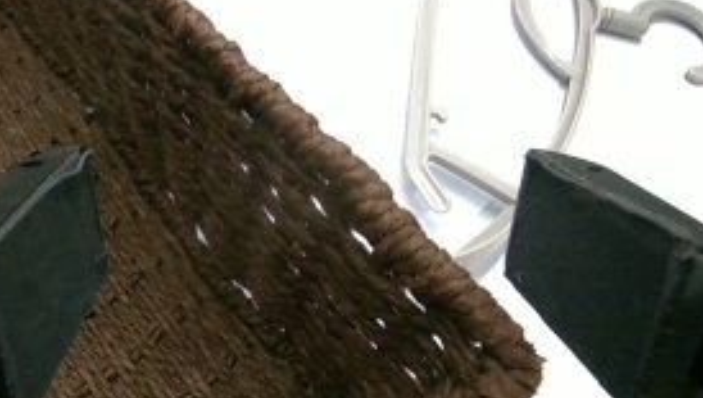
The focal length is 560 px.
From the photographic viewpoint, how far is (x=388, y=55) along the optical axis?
31.6 cm

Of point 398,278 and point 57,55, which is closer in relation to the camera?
point 398,278

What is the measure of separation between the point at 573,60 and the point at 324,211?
0.877ft

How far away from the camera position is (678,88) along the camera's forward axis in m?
0.357

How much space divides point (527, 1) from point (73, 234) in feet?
1.114

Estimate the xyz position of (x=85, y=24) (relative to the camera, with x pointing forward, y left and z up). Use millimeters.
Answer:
(192, 95, 63)

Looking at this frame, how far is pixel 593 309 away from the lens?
92 millimetres

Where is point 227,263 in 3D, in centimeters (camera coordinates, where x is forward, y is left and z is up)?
(21.2, 4.9, -2.5)

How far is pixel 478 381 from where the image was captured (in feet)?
0.352

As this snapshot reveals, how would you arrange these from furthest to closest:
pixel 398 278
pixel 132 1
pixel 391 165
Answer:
pixel 391 165 > pixel 132 1 > pixel 398 278

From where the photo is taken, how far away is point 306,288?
16.6cm

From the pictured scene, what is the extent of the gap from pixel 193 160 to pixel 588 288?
12.8 centimetres

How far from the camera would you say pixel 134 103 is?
0.644 feet

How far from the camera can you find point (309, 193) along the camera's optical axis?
0.442 feet

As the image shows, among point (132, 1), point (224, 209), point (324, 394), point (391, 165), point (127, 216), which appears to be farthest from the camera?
point (391, 165)

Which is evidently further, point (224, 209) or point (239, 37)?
point (239, 37)

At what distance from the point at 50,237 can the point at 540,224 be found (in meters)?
0.084

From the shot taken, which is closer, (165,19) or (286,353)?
(165,19)

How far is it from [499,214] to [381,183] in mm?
163

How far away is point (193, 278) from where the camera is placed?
22.0cm

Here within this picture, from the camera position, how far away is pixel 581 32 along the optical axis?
35.7cm

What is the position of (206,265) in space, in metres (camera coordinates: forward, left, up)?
(0.220, 0.059, -0.027)

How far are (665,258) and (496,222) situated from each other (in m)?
0.189
